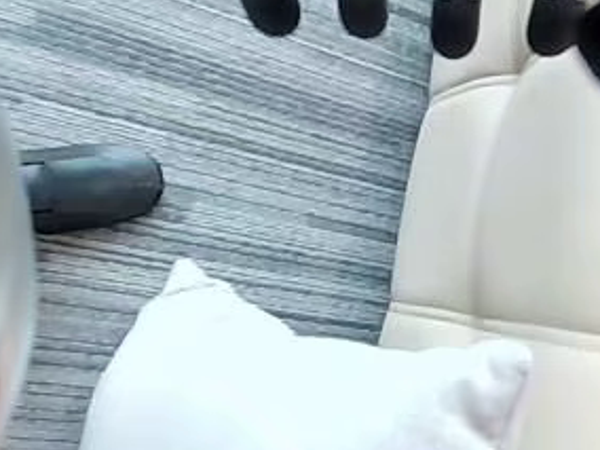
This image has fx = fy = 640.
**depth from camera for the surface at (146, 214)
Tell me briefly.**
The surface at (146, 214) has a depth from the camera of 59.0 cm.

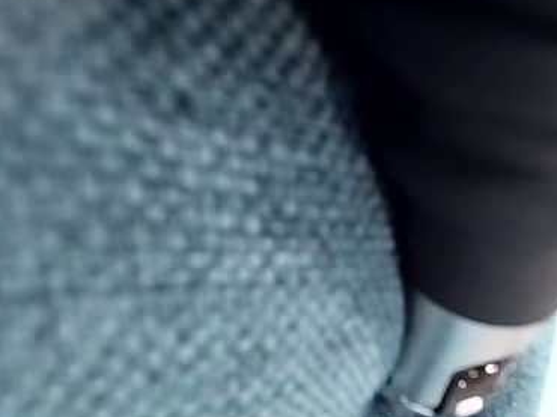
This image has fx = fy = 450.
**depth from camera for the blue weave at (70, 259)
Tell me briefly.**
The blue weave at (70, 259) has a depth from the camera of 4.1 cm.

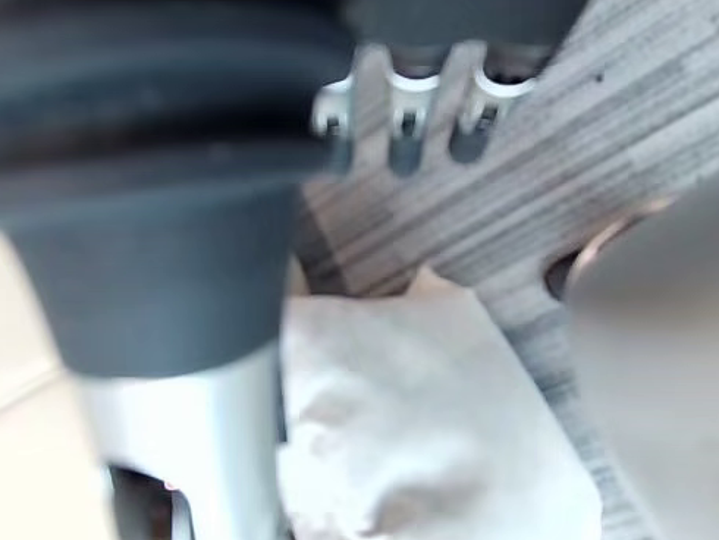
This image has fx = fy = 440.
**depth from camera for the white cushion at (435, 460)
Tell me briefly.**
The white cushion at (435, 460) has a depth from the camera of 31.0 cm.

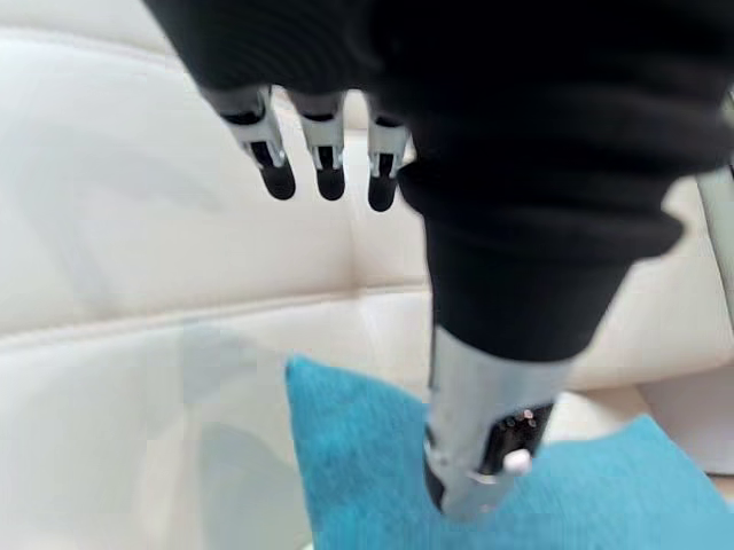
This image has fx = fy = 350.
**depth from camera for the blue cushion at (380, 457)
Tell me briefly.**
The blue cushion at (380, 457) has a depth from the camera of 14.3 cm.

